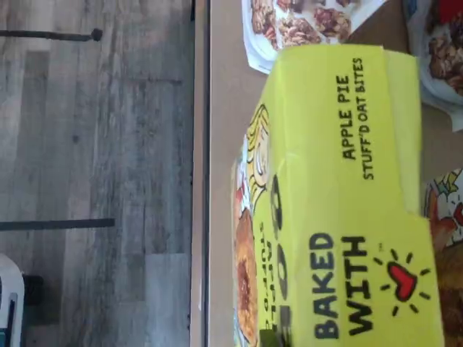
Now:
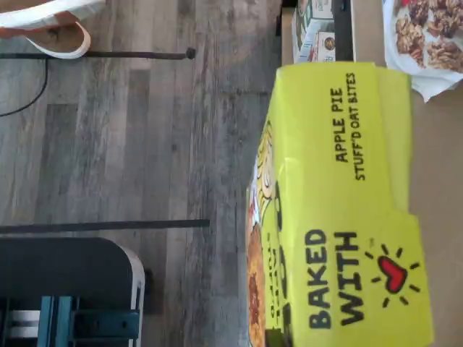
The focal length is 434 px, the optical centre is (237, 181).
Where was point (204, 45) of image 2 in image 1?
[112, 26]
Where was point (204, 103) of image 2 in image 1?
[111, 91]
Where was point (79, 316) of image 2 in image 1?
out of view
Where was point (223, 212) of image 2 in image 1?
[130, 210]
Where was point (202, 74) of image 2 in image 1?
[109, 59]
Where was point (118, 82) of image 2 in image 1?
[12, 65]
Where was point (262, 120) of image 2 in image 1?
[176, 111]
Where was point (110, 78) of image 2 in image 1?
[3, 60]
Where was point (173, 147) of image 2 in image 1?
[75, 139]
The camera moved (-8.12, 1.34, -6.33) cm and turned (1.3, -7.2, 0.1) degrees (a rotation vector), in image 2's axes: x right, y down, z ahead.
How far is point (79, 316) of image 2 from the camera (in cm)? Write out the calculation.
In image 1: out of view, so can't triangulate
Depth by eye: about 65.5 cm
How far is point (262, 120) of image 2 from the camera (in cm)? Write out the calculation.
In image 1: (176, 111)
Lens distortion: small
Without the rotation = (176, 111) rotated by (-1.3, 7.2, -0.1) degrees = (231, 122)
Disparity in x = 231 - 262 = -31 px
Pixels from centre = 231 - 237 = -6 px
Depth = (focal length * move right - pixels from centre * move ahead) / disparity = (434 * (-8.12) - (-6) * (-6.33)) / (-31) = (-3524.08 - 37.98) / (-31) = -3562.06 / (-31) = 114.9 cm
